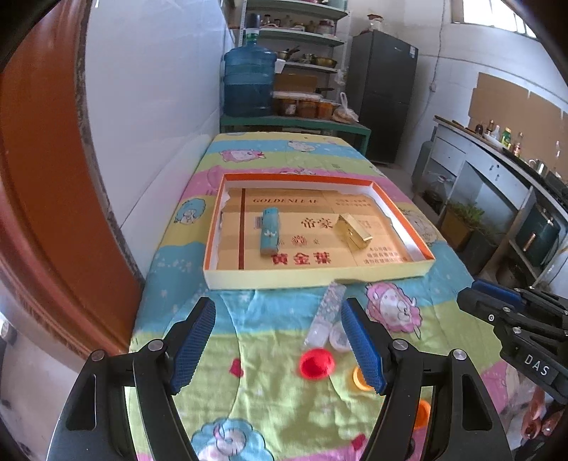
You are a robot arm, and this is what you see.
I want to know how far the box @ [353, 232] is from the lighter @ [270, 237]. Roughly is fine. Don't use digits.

five inches

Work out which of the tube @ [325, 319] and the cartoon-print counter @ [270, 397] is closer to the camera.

the cartoon-print counter

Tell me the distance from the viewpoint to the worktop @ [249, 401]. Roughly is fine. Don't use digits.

six inches

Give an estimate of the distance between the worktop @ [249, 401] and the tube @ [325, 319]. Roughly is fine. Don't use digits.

four inches

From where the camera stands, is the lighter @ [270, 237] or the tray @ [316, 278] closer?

the tray

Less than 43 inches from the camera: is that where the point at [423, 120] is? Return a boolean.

false

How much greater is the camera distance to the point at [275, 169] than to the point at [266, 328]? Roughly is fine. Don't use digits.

eleven inches

